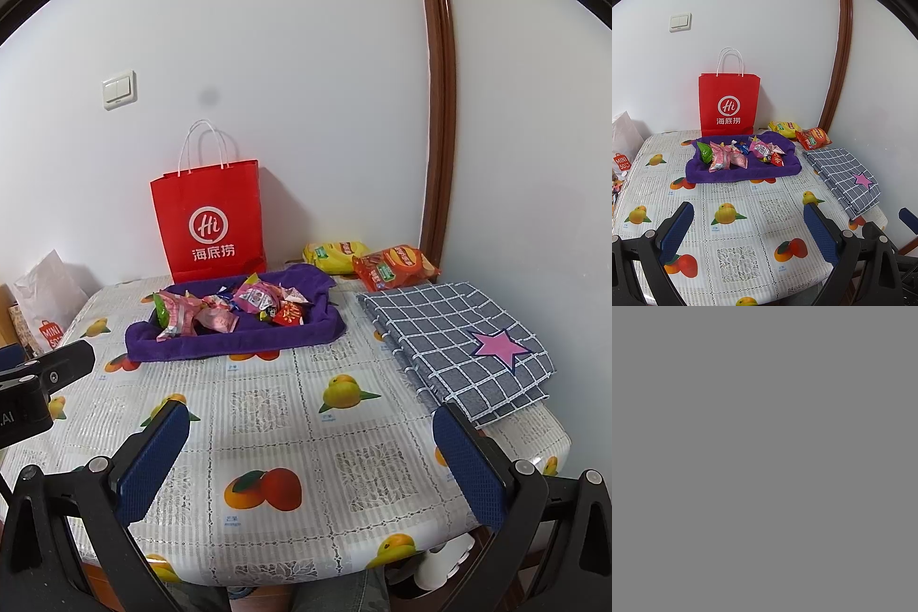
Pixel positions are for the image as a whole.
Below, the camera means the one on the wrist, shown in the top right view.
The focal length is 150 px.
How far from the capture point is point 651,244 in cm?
4.7

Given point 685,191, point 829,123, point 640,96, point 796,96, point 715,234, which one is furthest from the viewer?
point 829,123

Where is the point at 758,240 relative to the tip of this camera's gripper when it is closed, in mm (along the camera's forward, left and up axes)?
(153, -4, -148)

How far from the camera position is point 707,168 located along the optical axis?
0.426 meters

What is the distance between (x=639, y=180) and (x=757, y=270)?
1.426ft

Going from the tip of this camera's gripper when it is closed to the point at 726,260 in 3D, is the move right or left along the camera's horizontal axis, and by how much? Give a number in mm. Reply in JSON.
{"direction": "left", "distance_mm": 57}

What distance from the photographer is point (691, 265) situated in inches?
7.64

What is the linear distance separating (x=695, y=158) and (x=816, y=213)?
15.60 inches

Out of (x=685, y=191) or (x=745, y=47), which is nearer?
(x=685, y=191)

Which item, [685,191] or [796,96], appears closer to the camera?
[685,191]

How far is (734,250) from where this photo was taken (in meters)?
0.248

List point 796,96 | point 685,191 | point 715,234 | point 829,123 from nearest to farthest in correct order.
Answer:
point 715,234 → point 685,191 → point 796,96 → point 829,123

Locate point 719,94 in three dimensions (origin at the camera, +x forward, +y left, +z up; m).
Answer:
(0.482, 0.161, 0.219)

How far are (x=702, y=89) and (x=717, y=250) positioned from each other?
1.634 ft

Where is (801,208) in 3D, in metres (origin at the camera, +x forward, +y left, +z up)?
(0.372, -0.105, -0.152)

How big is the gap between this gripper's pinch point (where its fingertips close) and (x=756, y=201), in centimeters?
25.9

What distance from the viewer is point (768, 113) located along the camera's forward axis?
731mm

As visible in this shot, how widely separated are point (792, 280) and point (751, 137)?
0.513 metres

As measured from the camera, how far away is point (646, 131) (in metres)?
0.540

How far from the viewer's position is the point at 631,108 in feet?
1.446

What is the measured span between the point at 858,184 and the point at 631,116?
103.7cm

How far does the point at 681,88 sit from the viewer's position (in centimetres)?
50.7

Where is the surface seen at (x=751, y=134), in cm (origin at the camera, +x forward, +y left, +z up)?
(60.2, 5.5, 7.8)

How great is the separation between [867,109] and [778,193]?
61.0 cm

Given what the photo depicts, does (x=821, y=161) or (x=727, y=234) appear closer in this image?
(x=727, y=234)

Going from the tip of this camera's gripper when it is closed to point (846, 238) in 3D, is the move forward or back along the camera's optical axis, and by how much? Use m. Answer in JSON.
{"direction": "back", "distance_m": 0.062}

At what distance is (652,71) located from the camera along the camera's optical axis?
1.316 ft
